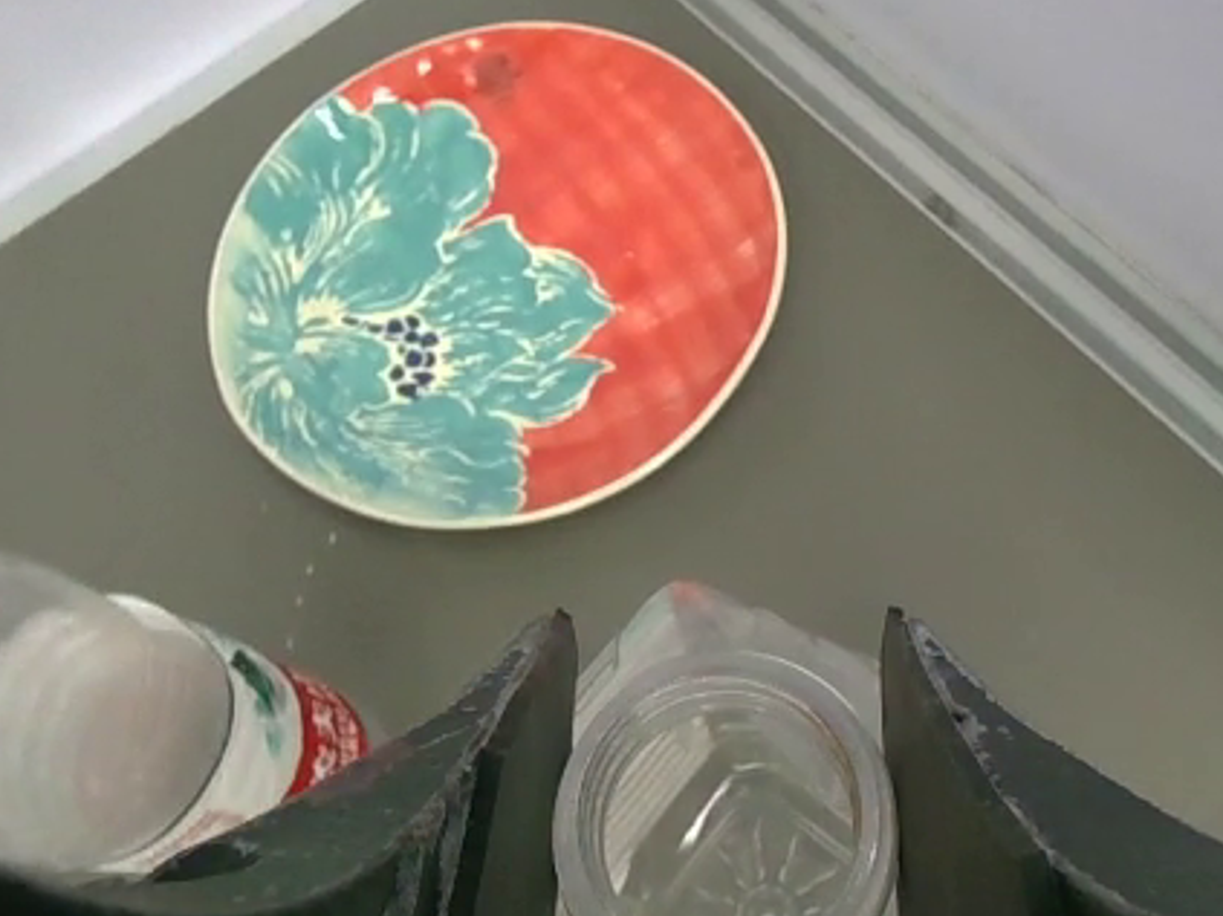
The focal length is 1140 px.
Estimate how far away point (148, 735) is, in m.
0.23
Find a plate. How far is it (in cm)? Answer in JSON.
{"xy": [498, 264], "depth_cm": 43.7}
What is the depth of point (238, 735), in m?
0.26
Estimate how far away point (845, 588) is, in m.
0.39
